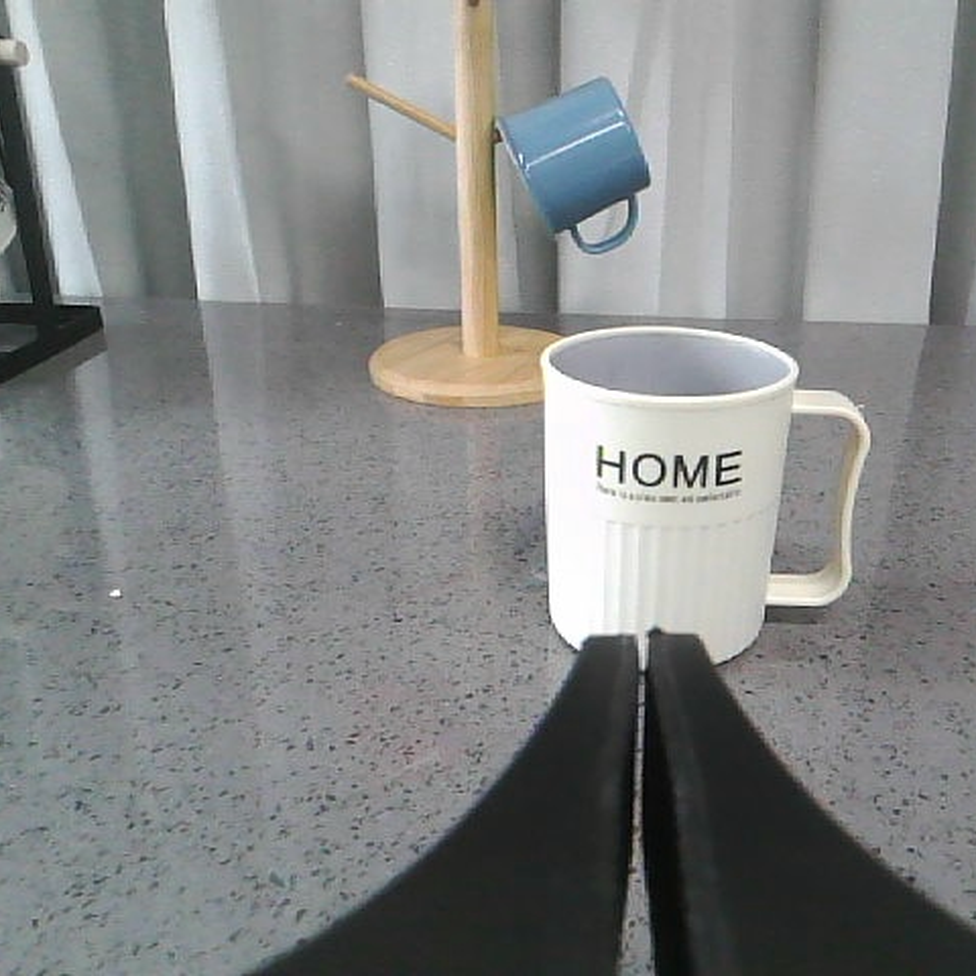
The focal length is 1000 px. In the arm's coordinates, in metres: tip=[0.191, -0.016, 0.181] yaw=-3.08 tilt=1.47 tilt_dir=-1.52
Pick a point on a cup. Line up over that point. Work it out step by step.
Cup: at (665, 489)
Going straight down, the gripper lands: below the picture
Gap right in the picture ≈ 0.008 m
Gap up in the picture ≈ 0.174 m
Picture right, in the arm's axes = (cos(yaw), sin(yaw)) = (cos(-3.08), sin(-3.08)) = (-0.998, -0.062)
Picture up, in the arm's axes = (-sin(yaw), cos(yaw)) = (0.062, -0.998)
Move = gap right × picture right + gap up × picture up = 0.008 × (-0.998, -0.062) + 0.174 × (0.062, -0.998) = (0.003, -0.174) m
New position = tip + move = (0.191, -0.016) + (0.003, -0.174) = (0.194, -0.190) m
Length of the move = √(0.003² + (-0.174)²) = 0.174 m
Already lined up (within 0.02 m)? 0.174 ≥ 0.02, so no
